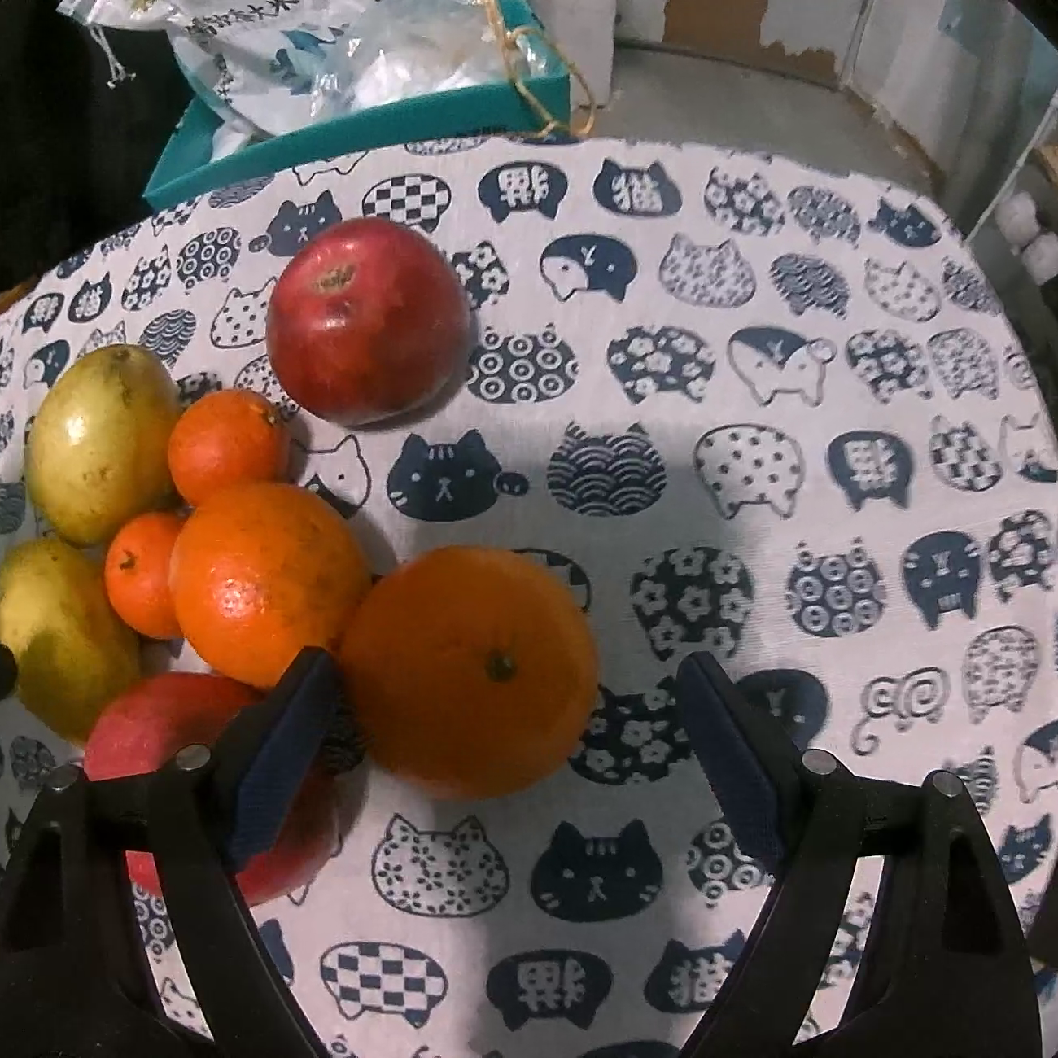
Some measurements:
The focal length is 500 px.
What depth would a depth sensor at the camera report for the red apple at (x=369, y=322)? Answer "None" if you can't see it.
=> about 13.0 centimetres
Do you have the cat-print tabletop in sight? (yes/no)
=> yes
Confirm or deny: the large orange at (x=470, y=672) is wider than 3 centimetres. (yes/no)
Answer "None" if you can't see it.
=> yes
